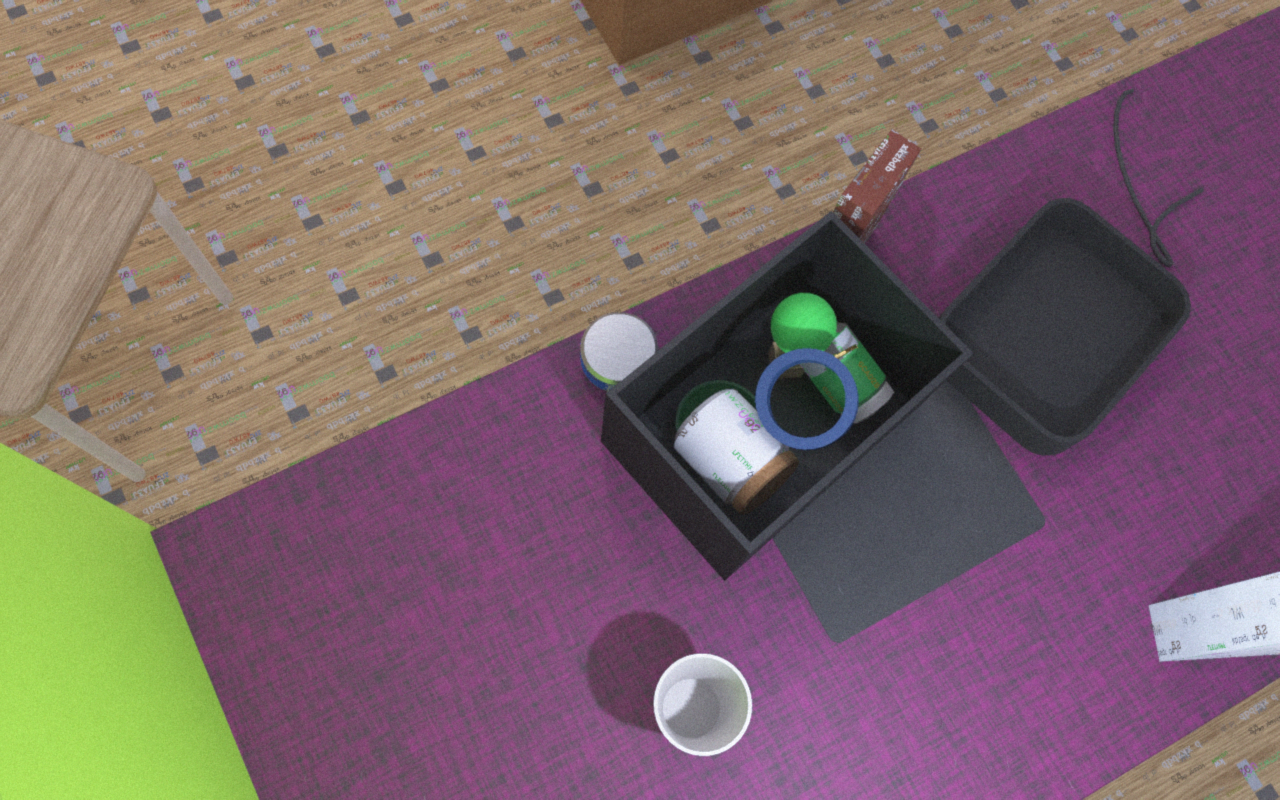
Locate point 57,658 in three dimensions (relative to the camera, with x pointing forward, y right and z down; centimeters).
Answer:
(76.7, -40.3, 17.9)

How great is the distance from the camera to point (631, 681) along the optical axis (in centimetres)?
113.1

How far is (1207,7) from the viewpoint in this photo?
2553 mm

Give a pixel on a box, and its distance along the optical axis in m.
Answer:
[876, 185], 1.110 m

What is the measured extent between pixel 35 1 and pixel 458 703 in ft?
6.666

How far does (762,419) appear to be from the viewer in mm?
1083

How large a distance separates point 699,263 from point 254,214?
0.909 meters

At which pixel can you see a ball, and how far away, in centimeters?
(803, 323), 110.5 centimeters

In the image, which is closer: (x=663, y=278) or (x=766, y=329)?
(x=766, y=329)

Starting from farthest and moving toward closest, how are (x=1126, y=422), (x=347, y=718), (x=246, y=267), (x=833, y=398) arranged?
(x=246, y=267), (x=1126, y=422), (x=833, y=398), (x=347, y=718)

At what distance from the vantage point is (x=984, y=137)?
7.909 ft

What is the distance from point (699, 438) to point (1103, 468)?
476 millimetres

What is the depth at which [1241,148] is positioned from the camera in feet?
4.499

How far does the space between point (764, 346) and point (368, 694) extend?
561 mm

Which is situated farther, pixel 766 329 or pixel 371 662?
pixel 766 329

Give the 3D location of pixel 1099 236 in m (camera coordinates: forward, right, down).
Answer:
(1.282, 0.531, -0.189)

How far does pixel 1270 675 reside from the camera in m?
1.174

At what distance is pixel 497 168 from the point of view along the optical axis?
2.314 meters

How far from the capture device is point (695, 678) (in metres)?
1.127
